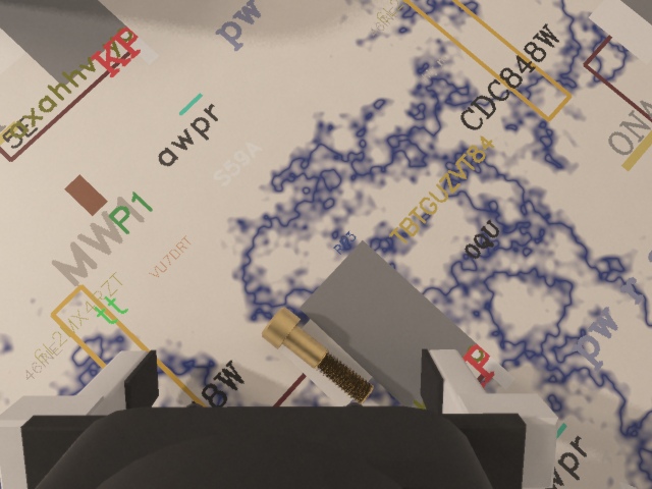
Taking depth into account, what's the distance between the bolt near (314, 354) and point (242, 341) (m)? Use a full sentence.
As the crow flies, the bolt near (314, 354) to point (242, 341) is 0.027 metres.

Please determine how far apart point (121, 313) and point (541, 229) are. [m] Use a full sentence.
As the crow flies, point (121, 313) to point (541, 229) is 0.150 metres.

How far apart are point (160, 185) and point (86, 161) in real space, point to point (m)? Use a full sentence.
Going straight from point (160, 185) to point (86, 161) covers 0.028 metres.

Compute the norm of the vector from point (566, 430) to point (588, 338). [m] Use a full sentence.
The estimated distance from point (588, 338) to point (566, 430) is 0.032 metres.

I'd like the distance from the camera to the bolt near (314, 354). [m] Use a full sentence.
The range from the camera to the bolt near (314, 354) is 0.168 metres.

If I'm looking through this camera, how far away is point (541, 229) (m)? Use a full sentence.
The distance from the camera to point (541, 229) is 0.188 metres.

